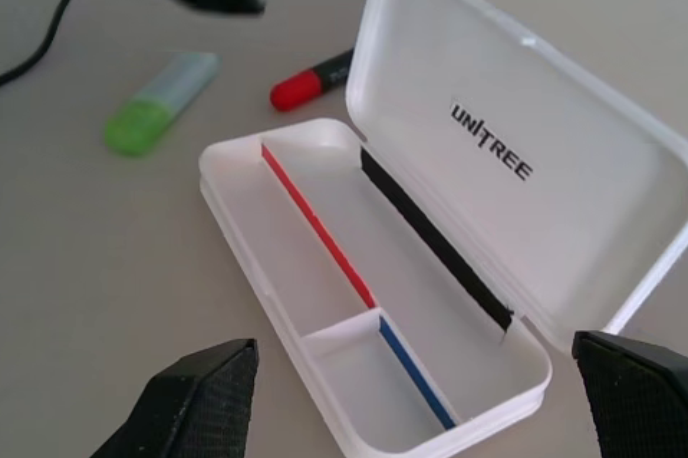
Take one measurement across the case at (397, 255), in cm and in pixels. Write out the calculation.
Physical span: about 14.6 cm
Opposite edges: (296, 366), (574, 64)
Span in the image = sqrt((574 - 296)^2 + (366 - 64)^2) = 410 px
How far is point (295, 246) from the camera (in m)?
0.267
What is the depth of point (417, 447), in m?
0.192
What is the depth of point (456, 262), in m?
0.254
